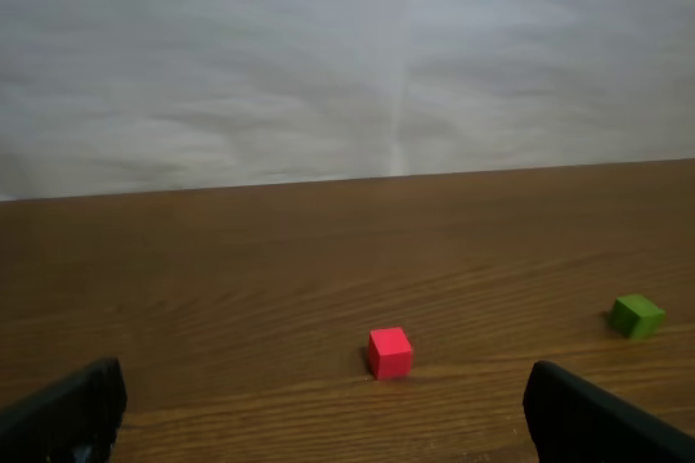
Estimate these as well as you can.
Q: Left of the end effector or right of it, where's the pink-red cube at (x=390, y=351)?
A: To bring the tool in line with the pink-red cube at (x=390, y=351), nudge it right.
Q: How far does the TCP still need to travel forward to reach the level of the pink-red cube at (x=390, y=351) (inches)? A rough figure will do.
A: The remaining forward travel before the fingers are even with the pink-red cube at (x=390, y=351) is 7 inches.
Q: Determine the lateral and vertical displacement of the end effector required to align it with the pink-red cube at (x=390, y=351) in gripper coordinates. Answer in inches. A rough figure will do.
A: To center the pink-red cube at (x=390, y=351) on the tool axis, the gripper moves 2 inches to the right and 6 inches down.
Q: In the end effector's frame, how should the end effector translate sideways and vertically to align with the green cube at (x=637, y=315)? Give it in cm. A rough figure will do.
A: The in-plane displacement from the gripper axis to the green cube at (x=637, y=315) amounts to 26 centimeters to the right and 15 centimeters down.
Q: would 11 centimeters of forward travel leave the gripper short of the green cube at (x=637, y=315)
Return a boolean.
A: true
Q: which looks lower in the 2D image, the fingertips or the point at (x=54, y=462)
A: In the 2D image, the point at (x=54, y=462) appears lower than the fingertips.
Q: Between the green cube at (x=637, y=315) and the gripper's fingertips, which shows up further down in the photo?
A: The gripper's fingertips are further down in the photo.
